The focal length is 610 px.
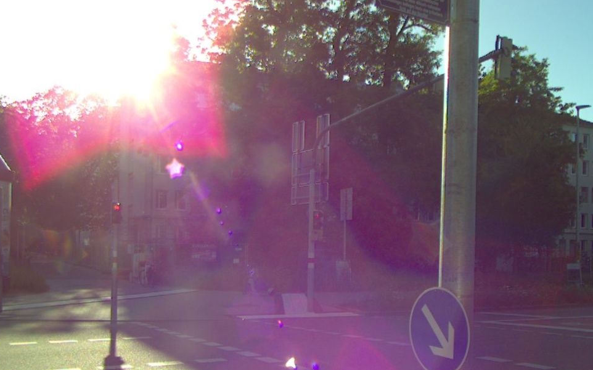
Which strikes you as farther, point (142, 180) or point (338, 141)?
point (142, 180)

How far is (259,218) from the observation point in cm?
2937

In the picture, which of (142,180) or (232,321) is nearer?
(232,321)

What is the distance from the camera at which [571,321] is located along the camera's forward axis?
14459 mm

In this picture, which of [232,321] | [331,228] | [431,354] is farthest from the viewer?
[331,228]

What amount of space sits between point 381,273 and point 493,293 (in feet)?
19.0

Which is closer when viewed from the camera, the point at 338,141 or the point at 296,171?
the point at 296,171

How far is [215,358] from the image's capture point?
27.8 feet

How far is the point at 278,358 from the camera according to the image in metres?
8.39

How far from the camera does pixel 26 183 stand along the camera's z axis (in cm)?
3736

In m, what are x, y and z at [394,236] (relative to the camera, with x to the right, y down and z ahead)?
(4.52, 2.31, 28.73)

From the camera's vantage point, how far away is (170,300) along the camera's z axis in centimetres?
1929

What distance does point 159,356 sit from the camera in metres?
8.55

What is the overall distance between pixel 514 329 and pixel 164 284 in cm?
1615

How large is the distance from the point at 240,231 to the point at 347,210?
6936 millimetres

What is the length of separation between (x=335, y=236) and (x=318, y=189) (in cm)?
868

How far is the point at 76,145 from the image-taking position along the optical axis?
225 feet

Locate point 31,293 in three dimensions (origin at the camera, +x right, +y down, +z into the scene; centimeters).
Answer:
(-956, 371, 2090)

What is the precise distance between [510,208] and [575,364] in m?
31.4

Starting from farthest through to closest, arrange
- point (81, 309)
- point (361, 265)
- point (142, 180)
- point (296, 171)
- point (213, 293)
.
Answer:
point (142, 180) → point (361, 265) → point (213, 293) → point (296, 171) → point (81, 309)

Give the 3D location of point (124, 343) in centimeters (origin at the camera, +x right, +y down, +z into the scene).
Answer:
(-293, 258, 991)

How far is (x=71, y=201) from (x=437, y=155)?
53.5 meters

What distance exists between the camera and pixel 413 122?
106 ft
